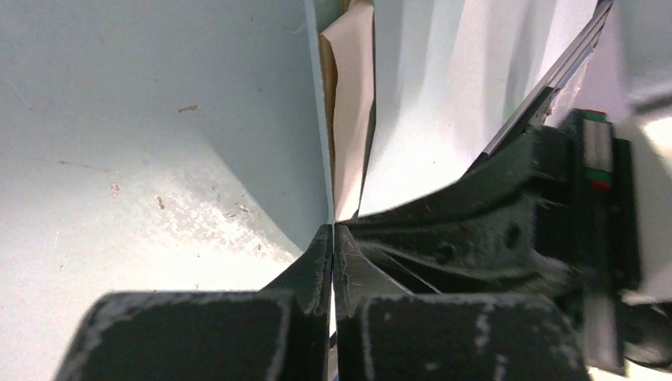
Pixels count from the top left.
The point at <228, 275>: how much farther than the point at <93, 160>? 6.7cm
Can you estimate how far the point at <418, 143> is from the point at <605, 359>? 19.4cm
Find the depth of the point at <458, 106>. 28.7cm
